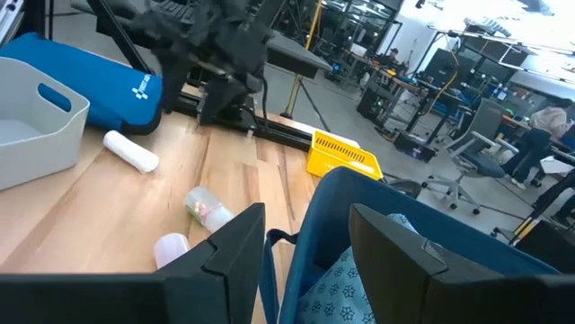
To get the tool pointing straight at the teal patterned cloth at [347, 278], which way do I go and by how much? Reply in plain English.

Before approaching the teal patterned cloth at [347, 278], the arm must first move 40mm to the right and 115mm down.

Check whether the navy bin at [336, 205] lies right of the TCP.

yes

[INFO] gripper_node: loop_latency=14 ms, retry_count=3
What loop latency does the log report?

The log reports a loop latency of 14 ms.

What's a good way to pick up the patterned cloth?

Pinch a fold and lift gently.

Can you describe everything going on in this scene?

A gripper's two dark fingers reach toward a blue bin with a patterned cloth inside, beside a wooden tabletop. On the table are a pale grey bin, a yellow basket, a blue item with a white print and a few small whitish and clear items, with a dark robot arm behind them. Further back is a busy workspace with desks, office chairs, equipment and people.

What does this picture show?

It shows a gripper's view of a blue bin holding a patterned cloth, next to a wooden table with containers and small items in a busy workspace.

